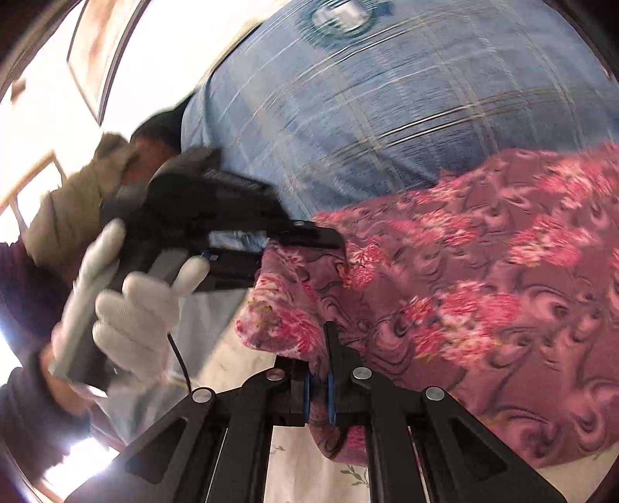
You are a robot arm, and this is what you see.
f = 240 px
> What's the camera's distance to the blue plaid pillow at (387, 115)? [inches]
Somewhere near 10.2in.
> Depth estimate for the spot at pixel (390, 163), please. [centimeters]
The camera is 29.1cm from the spot at pixel (390, 163).
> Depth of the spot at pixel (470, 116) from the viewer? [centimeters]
It's 20.2cm away.
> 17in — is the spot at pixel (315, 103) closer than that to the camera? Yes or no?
yes
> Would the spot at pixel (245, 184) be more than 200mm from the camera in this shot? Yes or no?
no
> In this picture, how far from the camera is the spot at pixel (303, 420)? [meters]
Estimated at 0.066m.
